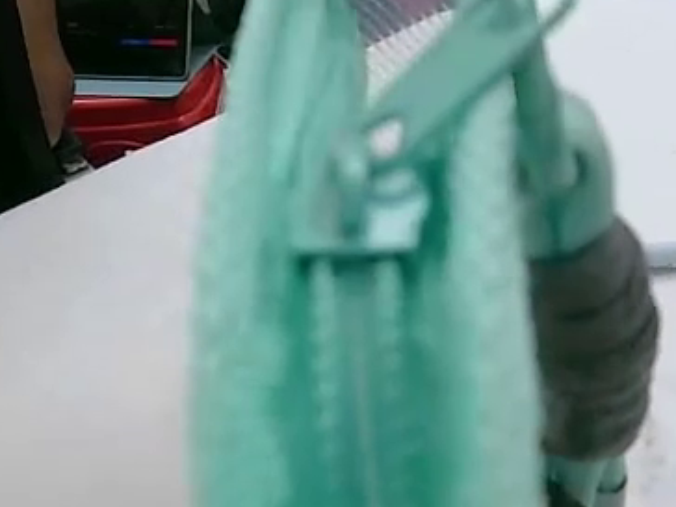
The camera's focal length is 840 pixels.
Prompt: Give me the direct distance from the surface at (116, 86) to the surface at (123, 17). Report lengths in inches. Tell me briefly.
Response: roughly 4 inches

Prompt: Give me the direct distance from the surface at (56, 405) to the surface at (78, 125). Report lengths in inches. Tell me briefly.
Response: roughly 35 inches

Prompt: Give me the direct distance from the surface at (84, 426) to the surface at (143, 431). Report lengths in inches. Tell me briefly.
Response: roughly 1 inch

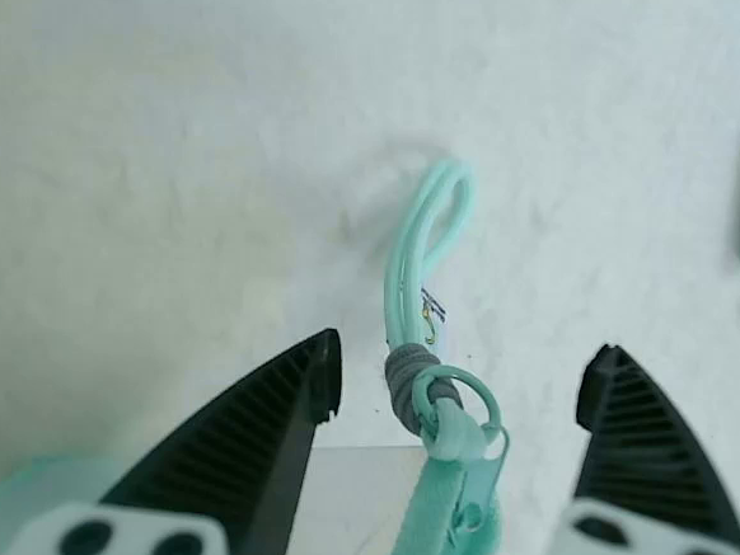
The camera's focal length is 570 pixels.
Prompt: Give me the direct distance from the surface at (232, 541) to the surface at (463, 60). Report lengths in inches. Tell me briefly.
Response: roughly 8 inches

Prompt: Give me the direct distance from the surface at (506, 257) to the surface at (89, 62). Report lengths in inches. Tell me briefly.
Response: roughly 7 inches

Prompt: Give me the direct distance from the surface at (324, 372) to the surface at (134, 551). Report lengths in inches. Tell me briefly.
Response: roughly 2 inches

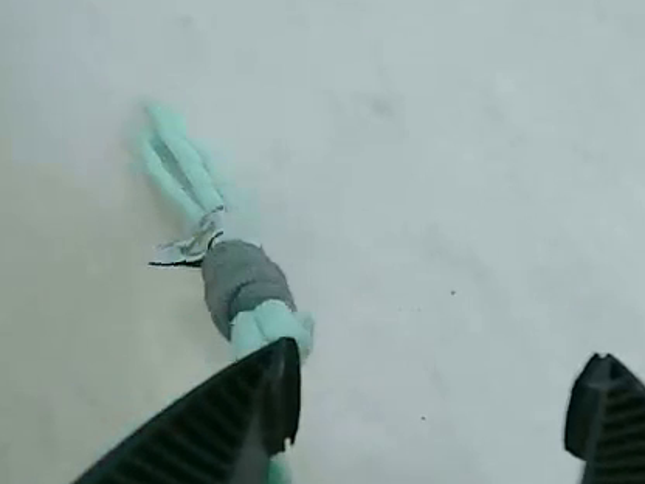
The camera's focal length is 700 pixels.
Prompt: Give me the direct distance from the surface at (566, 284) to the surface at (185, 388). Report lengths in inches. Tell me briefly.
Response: roughly 6 inches

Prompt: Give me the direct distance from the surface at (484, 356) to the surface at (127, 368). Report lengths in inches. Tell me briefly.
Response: roughly 5 inches

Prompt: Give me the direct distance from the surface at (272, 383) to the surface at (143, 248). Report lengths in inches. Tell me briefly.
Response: roughly 6 inches

